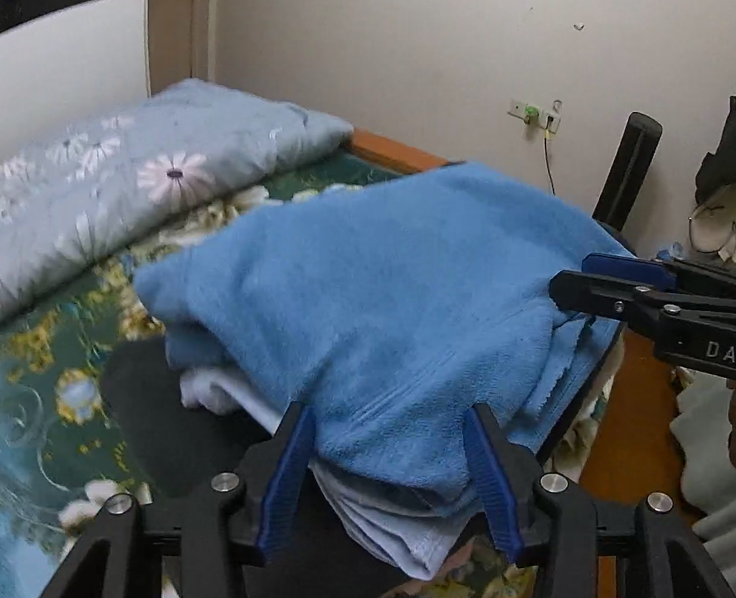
1. Give me the depth of pixel column 274, row 502. In millimetres, please. Just the number.
70
2. Give me the depth of the blue towel seen at column 379, row 286. In millimetres, please. Just the number.
147
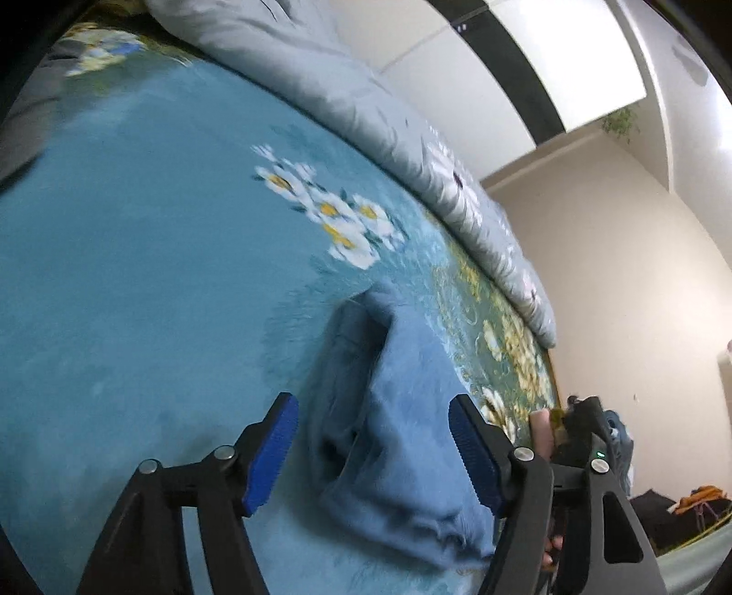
3. Give me the depth of the plush teal blanket seen at column 137, row 228. In millimetres, please. Just the number.
127
4. Give me the depth of pixel column 450, row 188. In millimetres, please. Just the number.
504
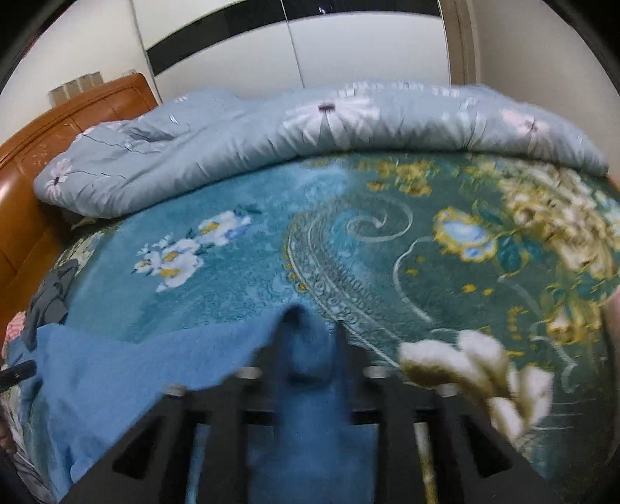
5. Give me the depth of the rolled pale-blue quilt seen at column 271, row 128. In millimetres, please. Just the number.
407
6. Give me the depth of the floral blanket seen at column 349, row 240. In millimetres, please. Just the number.
244
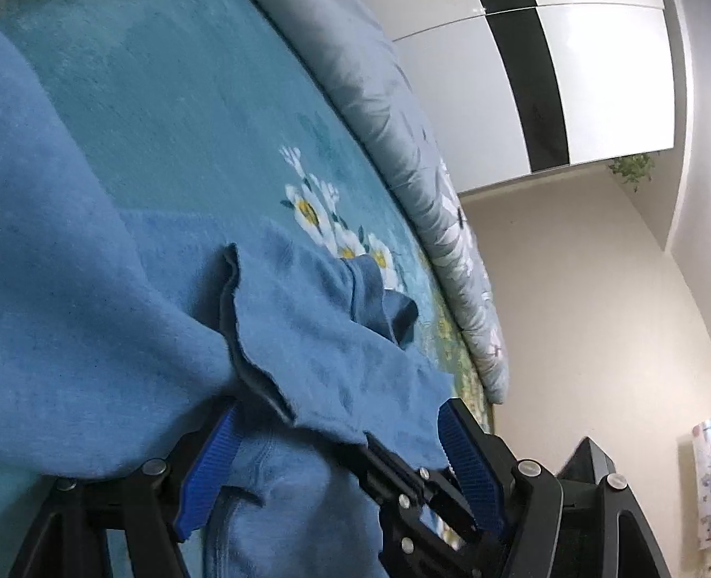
7. Give me the depth of the garment seen at column 65, row 310. In millimetres, please. Just the number.
56
8. Give me the depth of pixel column 123, row 75. In millimetres, please. Just the number.
105
